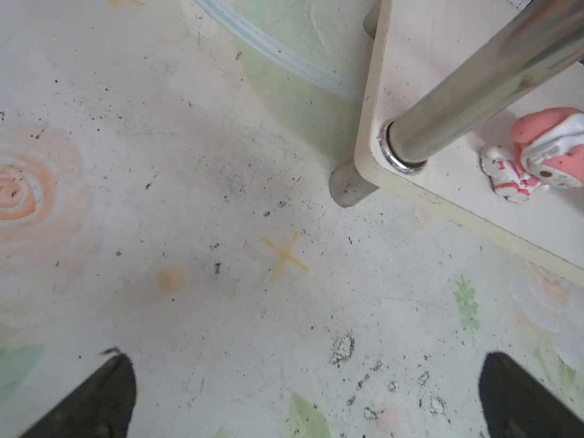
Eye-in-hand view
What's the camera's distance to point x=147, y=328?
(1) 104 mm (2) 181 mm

2

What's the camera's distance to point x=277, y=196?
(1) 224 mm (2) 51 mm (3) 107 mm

1

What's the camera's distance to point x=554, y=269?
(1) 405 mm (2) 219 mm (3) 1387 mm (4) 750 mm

2

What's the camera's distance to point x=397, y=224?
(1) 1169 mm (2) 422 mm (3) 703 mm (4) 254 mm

4

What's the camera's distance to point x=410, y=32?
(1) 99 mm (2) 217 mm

2

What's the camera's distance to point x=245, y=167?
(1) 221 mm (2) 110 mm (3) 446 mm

1

